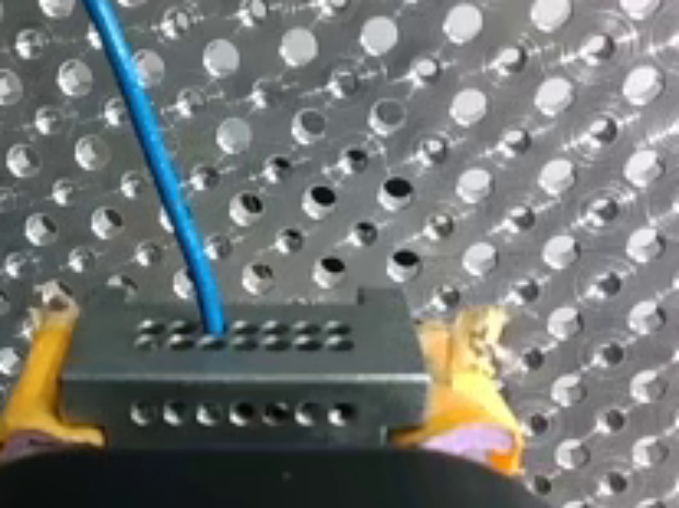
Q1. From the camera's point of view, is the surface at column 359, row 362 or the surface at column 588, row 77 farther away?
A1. The surface at column 588, row 77

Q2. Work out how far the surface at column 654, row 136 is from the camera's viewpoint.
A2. 9.8 in

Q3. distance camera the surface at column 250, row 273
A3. 10.7 in

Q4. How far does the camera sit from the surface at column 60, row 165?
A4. 10.4 in

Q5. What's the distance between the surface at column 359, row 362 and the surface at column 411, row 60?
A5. 5.7 in

